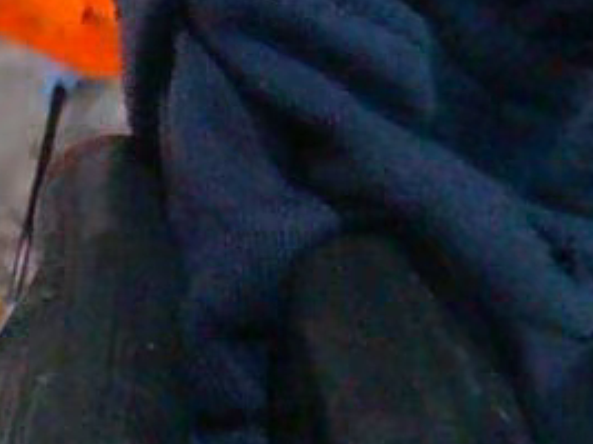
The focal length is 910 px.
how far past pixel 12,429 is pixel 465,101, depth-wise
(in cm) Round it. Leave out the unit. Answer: 3
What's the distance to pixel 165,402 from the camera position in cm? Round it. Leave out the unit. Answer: 6
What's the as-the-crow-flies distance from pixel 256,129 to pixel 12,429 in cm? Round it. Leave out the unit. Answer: 3
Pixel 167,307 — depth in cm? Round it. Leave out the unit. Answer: 7
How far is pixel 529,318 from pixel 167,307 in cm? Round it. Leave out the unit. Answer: 3
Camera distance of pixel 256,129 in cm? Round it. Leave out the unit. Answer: 8
